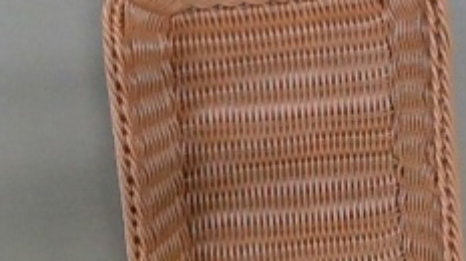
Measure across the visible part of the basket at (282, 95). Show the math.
Physical size ≈ 24.1 cm
Opposite edges: (126, 200), (455, 168)
Size in the image = sqrt((455 - 126)^2 + (200 - 168)^2) = 331 px
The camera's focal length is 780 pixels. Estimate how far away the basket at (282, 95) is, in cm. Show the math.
Depth = focal length * physical size / size in the image = 780 * 24.1 / 331 = 56.8 cm
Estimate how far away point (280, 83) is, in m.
0.61
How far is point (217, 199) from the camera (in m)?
0.62
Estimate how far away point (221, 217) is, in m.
0.62
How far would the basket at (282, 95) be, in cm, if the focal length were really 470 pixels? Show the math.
Depth = focal length * physical size / size in the image = 470 * 24.1 / 331 = 34.2 cm
